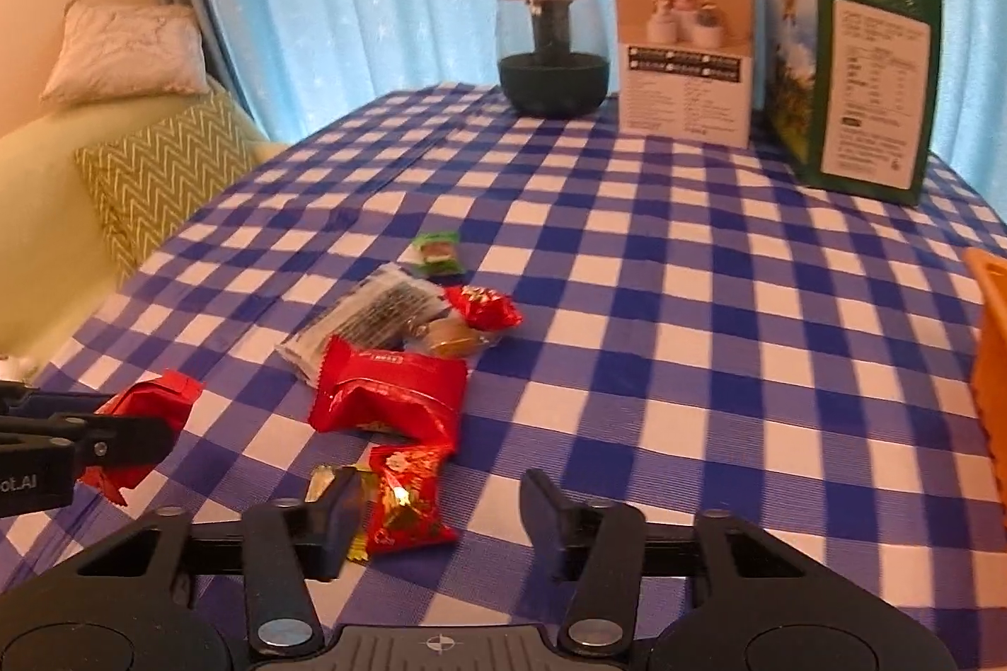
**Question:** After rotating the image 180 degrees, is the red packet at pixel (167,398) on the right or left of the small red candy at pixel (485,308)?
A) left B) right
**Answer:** B

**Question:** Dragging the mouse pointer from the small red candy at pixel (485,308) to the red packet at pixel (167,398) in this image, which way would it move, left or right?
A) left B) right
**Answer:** A

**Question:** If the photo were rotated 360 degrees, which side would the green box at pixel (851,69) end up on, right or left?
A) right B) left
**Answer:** A

